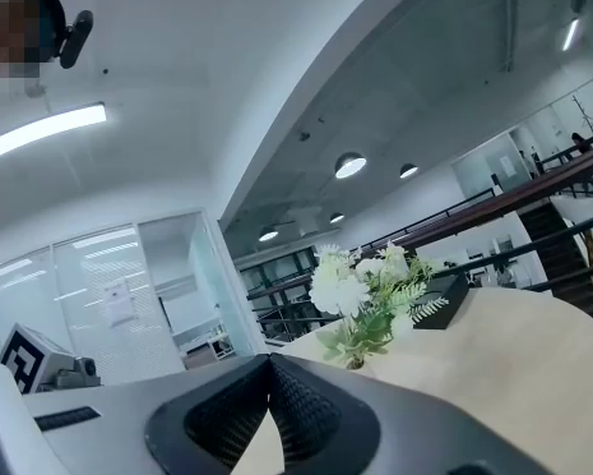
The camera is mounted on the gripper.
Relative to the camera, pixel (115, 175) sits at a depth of 191 centimeters.
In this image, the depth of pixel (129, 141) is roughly 197 centimeters.
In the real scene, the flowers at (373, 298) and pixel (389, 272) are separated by 5 centimeters, point to point.
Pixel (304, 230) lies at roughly 529 centimeters from the camera.
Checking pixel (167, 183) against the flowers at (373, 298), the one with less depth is the flowers at (373, 298).
